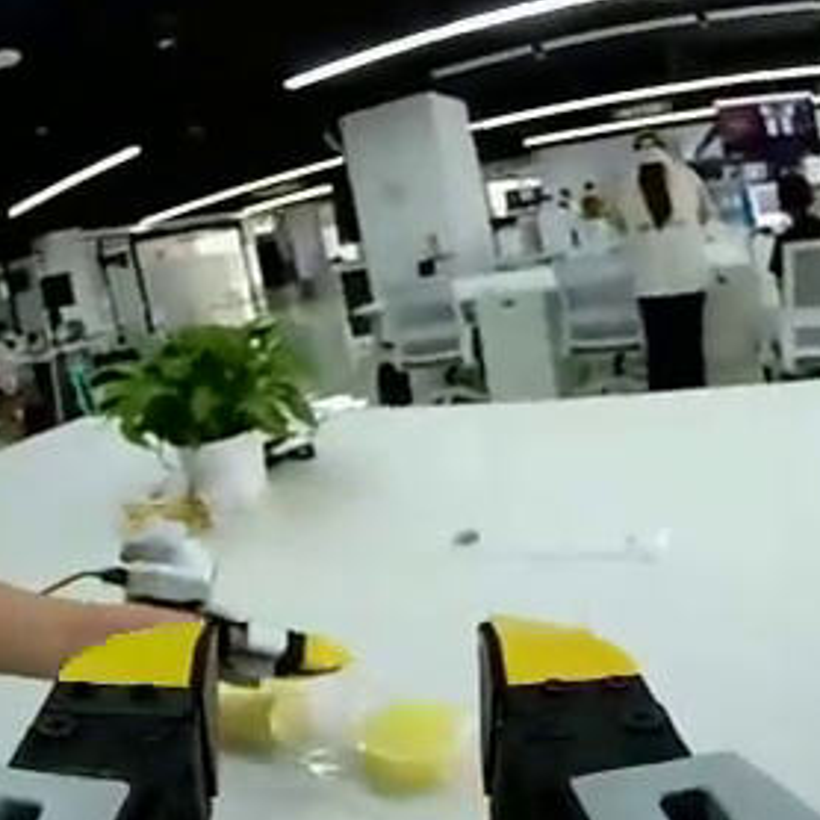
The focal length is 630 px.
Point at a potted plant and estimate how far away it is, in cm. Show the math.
Location: (219, 390)
Edge pixels: (172, 444), (278, 337)
Size in pixels = sqrt((278 - 172)^2 + (444 - 337)^2) = 151 px
Real size: about 25.1 cm
Depth = focal length * real size / size in pixels = 630 * 25.1 / 151 = 104.7 cm
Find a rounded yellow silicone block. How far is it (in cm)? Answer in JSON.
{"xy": [411, 738], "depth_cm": 40.1}
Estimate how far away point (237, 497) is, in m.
1.016
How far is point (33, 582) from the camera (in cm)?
84.2
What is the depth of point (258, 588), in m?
0.747
